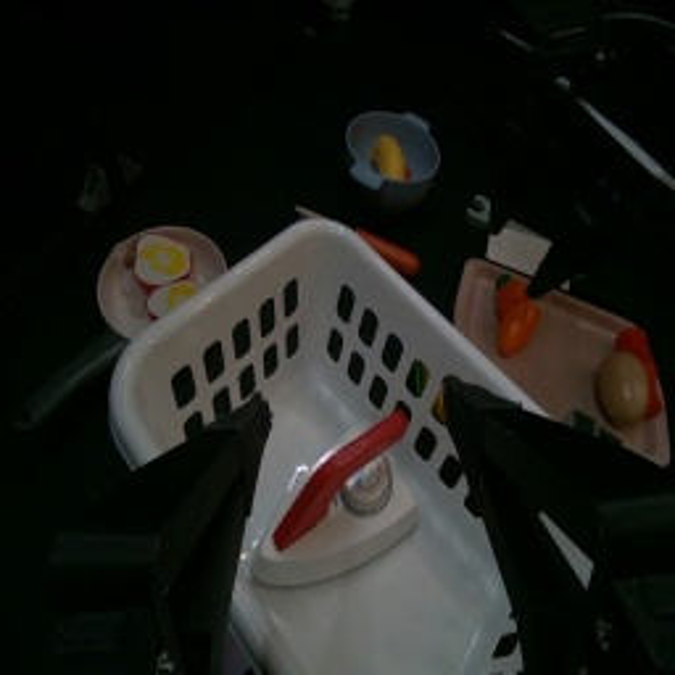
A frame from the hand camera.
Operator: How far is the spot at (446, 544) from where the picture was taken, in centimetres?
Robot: 33.0
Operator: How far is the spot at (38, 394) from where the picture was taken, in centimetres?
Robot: 31.6
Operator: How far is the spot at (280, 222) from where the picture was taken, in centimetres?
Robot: 48.7
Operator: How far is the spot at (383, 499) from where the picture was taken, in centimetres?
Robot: 30.3
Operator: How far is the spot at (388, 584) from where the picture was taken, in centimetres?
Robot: 30.7
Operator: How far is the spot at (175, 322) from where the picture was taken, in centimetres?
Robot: 25.5
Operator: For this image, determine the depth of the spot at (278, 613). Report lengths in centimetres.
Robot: 28.6
